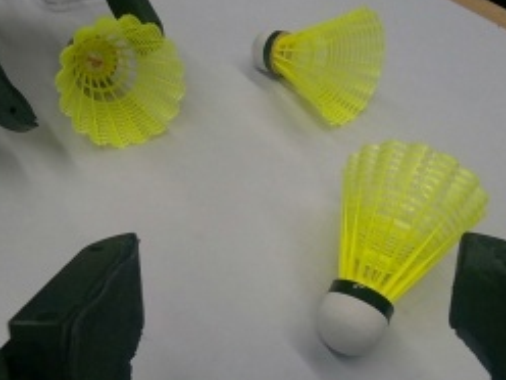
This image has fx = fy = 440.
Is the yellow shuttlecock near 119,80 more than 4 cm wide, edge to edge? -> Yes.
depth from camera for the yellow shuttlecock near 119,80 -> Roughly 9.2 in.
